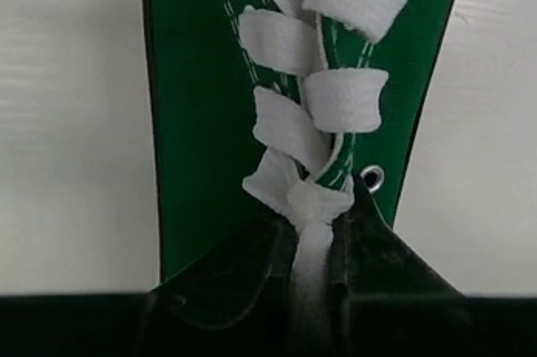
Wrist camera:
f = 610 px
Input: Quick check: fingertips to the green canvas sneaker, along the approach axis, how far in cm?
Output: 0.9cm
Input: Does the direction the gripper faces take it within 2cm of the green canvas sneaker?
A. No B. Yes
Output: A.
